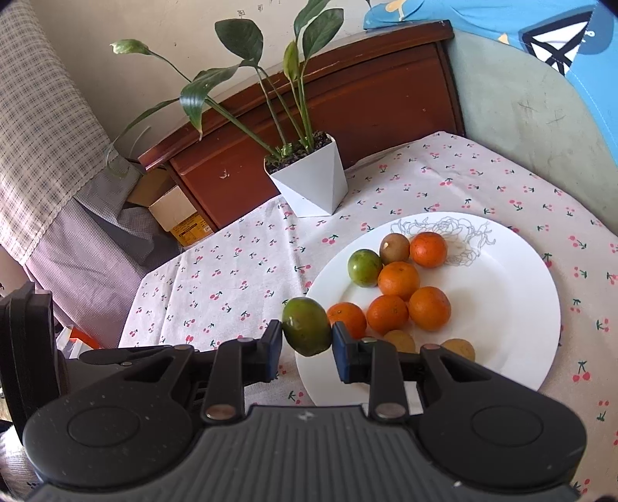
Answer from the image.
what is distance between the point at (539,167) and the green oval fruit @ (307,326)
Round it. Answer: Just about 35 cm.
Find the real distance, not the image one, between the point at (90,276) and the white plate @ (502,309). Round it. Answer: approx 67 cm
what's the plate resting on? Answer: A white tablecloth with a cherry print.
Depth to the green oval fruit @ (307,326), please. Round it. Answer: I'd say 13 cm.
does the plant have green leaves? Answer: Yes, it does.
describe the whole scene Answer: A black gripper is holding a green fruit at the edge of a white plate with orange, green and brown round fruits on it. The plate sits on a cloth with a small cherry print, and a leafy plant in a white pot stands behind it. In the background there's a dark reddish-brown wooden panel, draped fabric on the left and a blue printed item at the top right.
